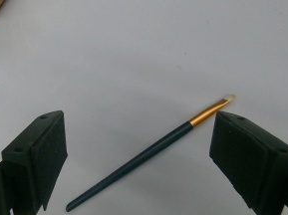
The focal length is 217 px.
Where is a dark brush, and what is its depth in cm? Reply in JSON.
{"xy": [150, 151], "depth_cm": 15.9}
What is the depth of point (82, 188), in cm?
15.8
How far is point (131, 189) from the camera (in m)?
0.157
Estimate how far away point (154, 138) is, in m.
0.167
